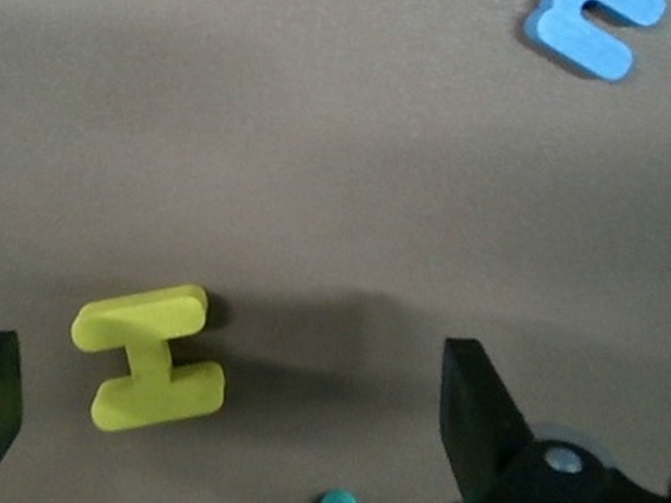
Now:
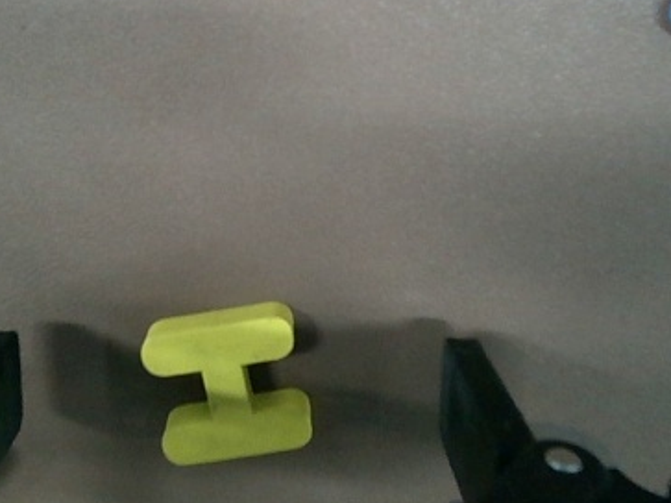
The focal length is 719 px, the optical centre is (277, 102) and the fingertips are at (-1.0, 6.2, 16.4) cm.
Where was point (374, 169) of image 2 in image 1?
[277, 165]
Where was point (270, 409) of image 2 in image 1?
[187, 379]
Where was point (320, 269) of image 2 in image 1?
[230, 254]
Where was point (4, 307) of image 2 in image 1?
out of view
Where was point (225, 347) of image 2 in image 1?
[146, 325]
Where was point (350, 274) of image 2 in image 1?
[256, 258]
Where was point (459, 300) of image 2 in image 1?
[352, 279]
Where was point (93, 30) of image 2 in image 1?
[26, 47]
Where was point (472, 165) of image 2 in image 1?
[360, 161]
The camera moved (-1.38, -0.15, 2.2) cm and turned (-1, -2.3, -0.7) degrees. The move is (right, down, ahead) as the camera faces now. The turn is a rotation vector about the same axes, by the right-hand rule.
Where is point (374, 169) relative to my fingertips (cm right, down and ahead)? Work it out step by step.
In image 1: (277, 165)
Lens distortion: small
Without the rotation = (277, 165) rotated by (1, 2.3, 0.7) degrees = (305, 153)
Parallax in x = 305 - 374 = -69 px
Pixels from centre = 305 - 277 = 28 px
Depth = (focal length × move right - pixels from centre × move ahead) / parallax = (719 × (-1.38) - 28 × 2.2) / (-69) = (-992.22 - 61.6) / (-69) = -1053.82 / (-69) = 15.3 cm
Right of the camera = (x - centre x) × depth / focal length = (374 - 277) × 15.3 / 719 = 2.1 cm
Down from the camera = (y - centre y) × depth / focal length = (169 - 102) × 15.3 / 719 = 1.4 cm
Offset = (right, down, depth) - fingertips = (2.1, 1.4, 15.3) - (-1.0, 6.2, 16.4) = (3.1, -4.8, -1.1) cm
Between the fingers? no
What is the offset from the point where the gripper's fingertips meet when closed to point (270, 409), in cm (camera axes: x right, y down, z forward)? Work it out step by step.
In image 1: (187, 379)
Lens distortion: small
Without the rotation = (187, 379) rotated by (1, 2.3, 0.7) degrees = (213, 363)
Parallax in x = 213 - 270 = -57 px
Pixels from centre = 213 - 277 = -64 px
Depth = (focal length × move right - pixels from centre × move ahead) / parallax = (719 × (-1.38) - (-64) × 2.2) / (-57) = (-992.22 - (-140.8)) / (-57) = -851.42 / (-57) = 14.9 cm
Right of the camera = (x - centre x) × depth / focal length = (270 - 277) × 14.9 / 719 = -0.1 cm
Down from the camera = (y - centre y) × depth / focal length = (409 - 102) × 14.9 / 719 = 6.4 cm
Offset = (right, down, depth) - fingertips = (-0.1, 6.4, 14.9) - (-1.0, 6.2, 16.4) = (0.9, 0.2, -1.5) cm
Between the fingers? yes
